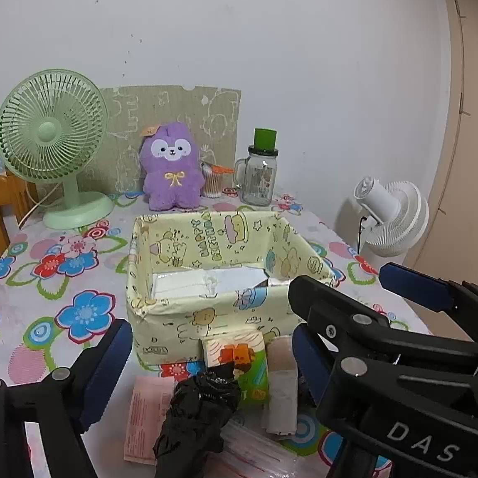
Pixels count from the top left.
Operator: How far does the camera sit from the green fan at (x=52, y=121)? Roughly is fine. Spell it out.
Robot: thirteen inches
Operator: How far does the camera sit from the yellow cartoon-print fabric box at (x=170, y=329)? Roughly is fine. Spell it out.
Robot: eight inches
Operator: How far does the camera sit from the purple plush at (x=170, y=155)? Roughly is fine. Spell it out.
Robot: twenty-one inches
Operator: With the gripper opened to 10 inches, will the purple plush at (x=170, y=155) fit between the fingers?
Robot: yep
